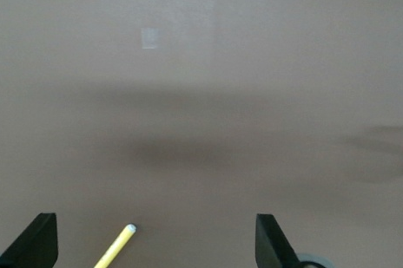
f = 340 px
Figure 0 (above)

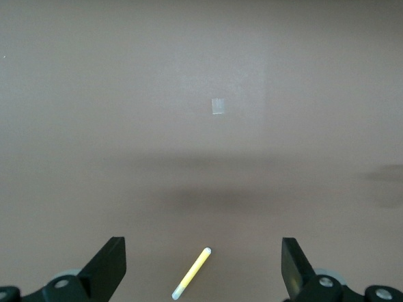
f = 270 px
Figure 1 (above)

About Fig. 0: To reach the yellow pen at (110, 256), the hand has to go left.
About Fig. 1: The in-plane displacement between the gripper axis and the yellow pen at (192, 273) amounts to 5.0 cm left and 24.3 cm down.
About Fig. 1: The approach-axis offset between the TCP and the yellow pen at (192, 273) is 36.6 cm.
